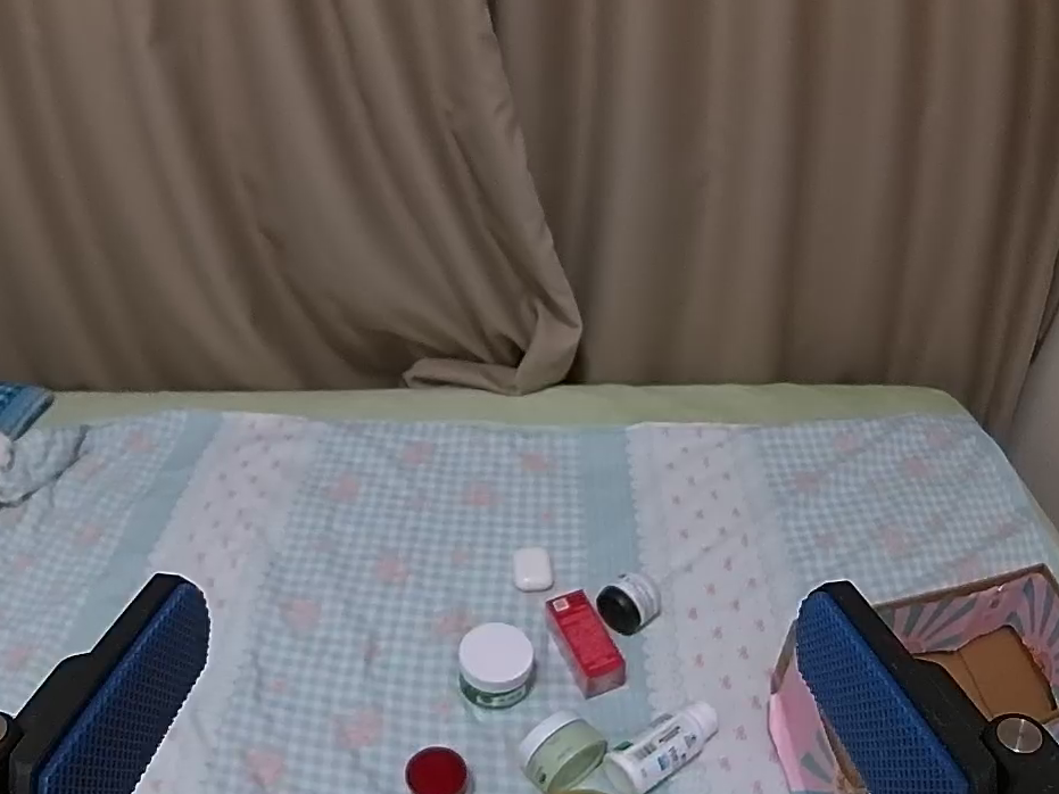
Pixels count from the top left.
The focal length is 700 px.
Prompt: Imagine a barrier running down the left edge of the frame. Which would be nearer to it sideways, the red-lidded jar near (x=437, y=778) or the black jar near (x=629, y=604)? Return JSON.
Response: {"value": "the red-lidded jar"}

Prompt: Spin the picture a full turn in its own plane. Which side of the red-lidded jar near (x=437, y=778) is the black jar near (x=629, y=604) on then, left or right? Return JSON.
Response: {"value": "right"}

